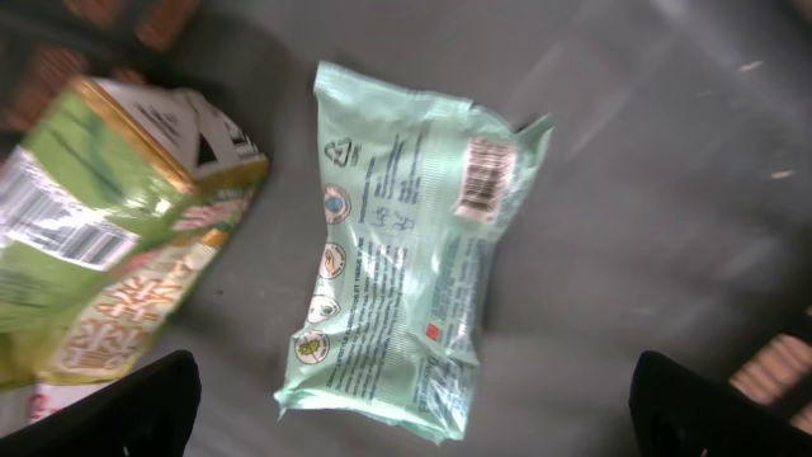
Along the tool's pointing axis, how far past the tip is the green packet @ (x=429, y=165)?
roughly 0.066 metres
